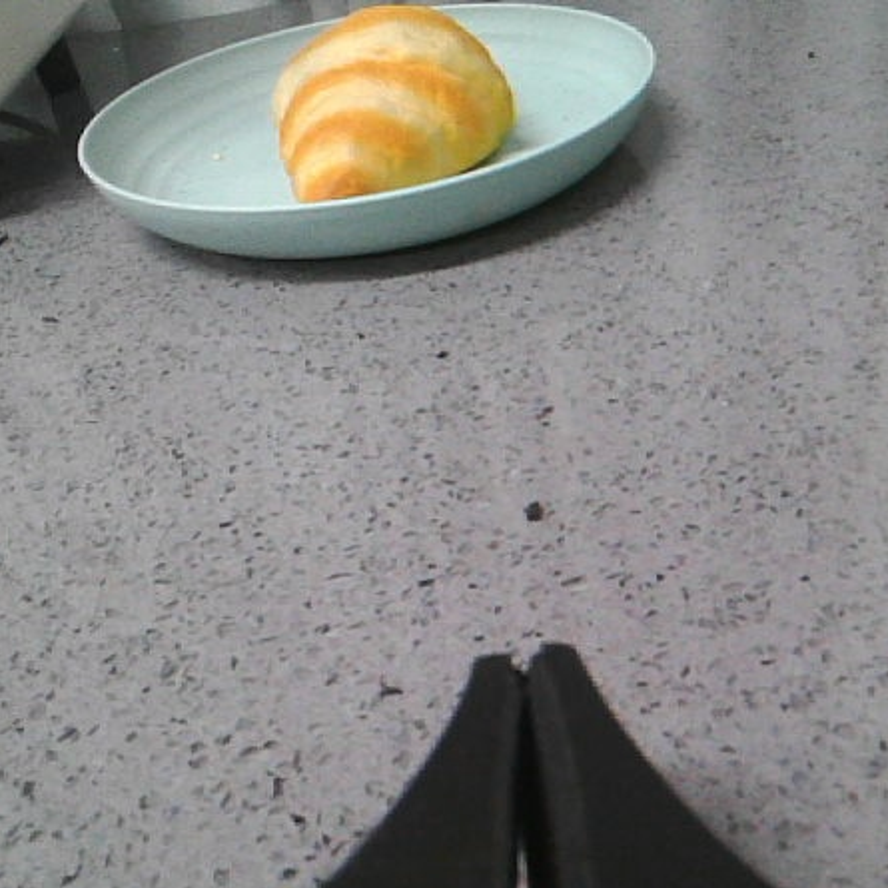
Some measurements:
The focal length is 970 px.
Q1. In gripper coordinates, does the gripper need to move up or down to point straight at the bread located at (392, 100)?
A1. up

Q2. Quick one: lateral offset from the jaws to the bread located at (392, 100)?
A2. 4.2 centimetres to the left

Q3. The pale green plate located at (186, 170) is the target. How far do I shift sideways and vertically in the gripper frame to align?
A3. 12.7 centimetres to the left, then 4.2 centimetres up

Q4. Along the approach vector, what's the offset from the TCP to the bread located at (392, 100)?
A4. approximately 23.6 centimetres

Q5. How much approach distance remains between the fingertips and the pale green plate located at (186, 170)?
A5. approximately 29.2 centimetres

